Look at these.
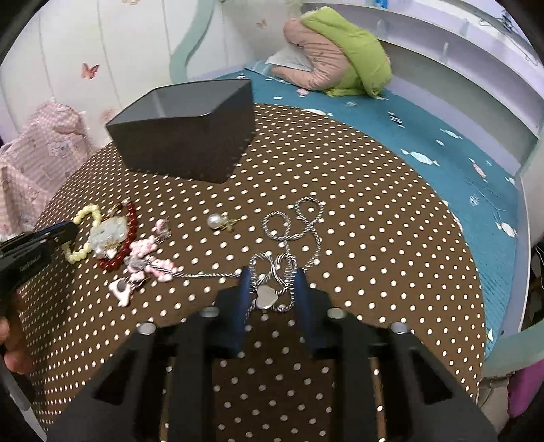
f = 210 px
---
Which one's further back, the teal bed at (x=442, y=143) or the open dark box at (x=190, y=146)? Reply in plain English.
As for the teal bed at (x=442, y=143) and the open dark box at (x=190, y=146), the farther away is the teal bed.
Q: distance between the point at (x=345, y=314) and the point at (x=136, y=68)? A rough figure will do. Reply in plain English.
In the real scene, the point at (x=345, y=314) and the point at (x=136, y=68) are separated by 151cm, point to point.
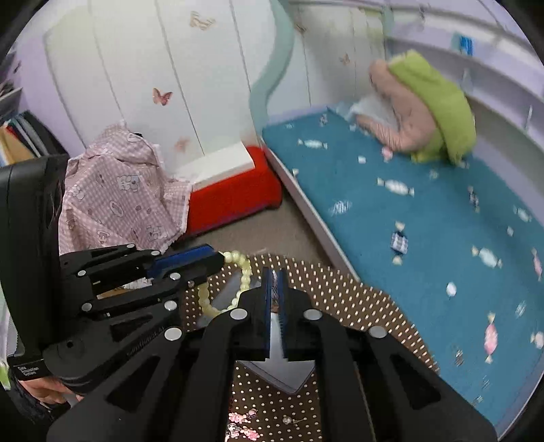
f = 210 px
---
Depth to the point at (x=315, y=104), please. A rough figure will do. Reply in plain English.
In camera coordinates, the point at (x=315, y=104) has a depth of 129cm.
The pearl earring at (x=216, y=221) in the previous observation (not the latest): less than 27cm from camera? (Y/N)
Y
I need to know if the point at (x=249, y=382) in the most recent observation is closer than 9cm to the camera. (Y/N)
N
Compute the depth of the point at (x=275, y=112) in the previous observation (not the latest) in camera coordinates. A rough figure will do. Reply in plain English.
The point at (x=275, y=112) in the previous observation (not the latest) lies at roughly 26cm from the camera.
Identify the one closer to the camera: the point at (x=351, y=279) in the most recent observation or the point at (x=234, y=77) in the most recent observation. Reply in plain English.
Between the point at (x=351, y=279) in the most recent observation and the point at (x=234, y=77) in the most recent observation, the lens is nearest to the point at (x=351, y=279) in the most recent observation.
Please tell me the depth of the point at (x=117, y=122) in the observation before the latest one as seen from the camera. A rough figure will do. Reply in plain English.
Seen from the camera, the point at (x=117, y=122) in the observation before the latest one lies at a depth of 15cm.
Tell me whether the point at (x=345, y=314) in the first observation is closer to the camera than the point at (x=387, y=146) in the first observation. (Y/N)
Y
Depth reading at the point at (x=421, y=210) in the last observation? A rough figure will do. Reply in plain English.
The camera's distance to the point at (x=421, y=210) in the last observation comes out to 67cm.
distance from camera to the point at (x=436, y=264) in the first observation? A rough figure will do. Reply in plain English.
The estimated depth of the point at (x=436, y=264) in the first observation from the camera is 12cm.
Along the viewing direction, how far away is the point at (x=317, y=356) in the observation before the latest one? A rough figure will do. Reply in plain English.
The photo places the point at (x=317, y=356) in the observation before the latest one at a depth of 6cm.
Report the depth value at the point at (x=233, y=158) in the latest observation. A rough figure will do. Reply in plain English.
In camera coordinates, the point at (x=233, y=158) in the latest observation has a depth of 121cm.
